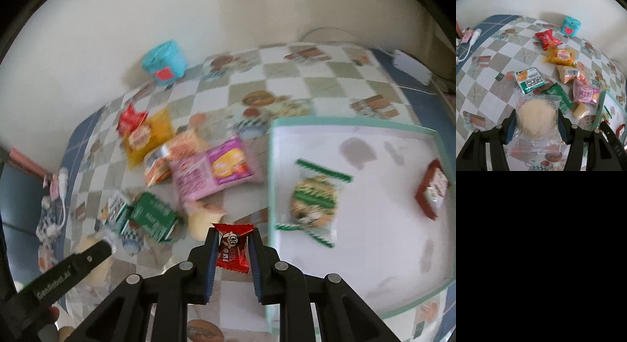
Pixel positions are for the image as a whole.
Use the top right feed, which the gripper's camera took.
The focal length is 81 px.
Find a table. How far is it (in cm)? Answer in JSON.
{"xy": [504, 55], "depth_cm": 23.7}
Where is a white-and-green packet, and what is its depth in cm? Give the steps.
Location: (528, 80)
Edge pixels: (518, 85), (539, 73)
Size in the image = √((539 − 518)² + (85 − 73)²) = 24 px
Real size ≈ 6.0 cm
Depth = focal length × real size / size in the image = 81 × 6.0 / 24 = 20.2 cm
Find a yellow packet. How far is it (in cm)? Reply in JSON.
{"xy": [561, 56], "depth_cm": 20.8}
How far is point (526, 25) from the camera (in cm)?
30.2
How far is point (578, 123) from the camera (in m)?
0.197
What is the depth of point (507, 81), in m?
0.212
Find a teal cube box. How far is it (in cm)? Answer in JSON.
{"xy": [571, 26], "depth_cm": 24.5}
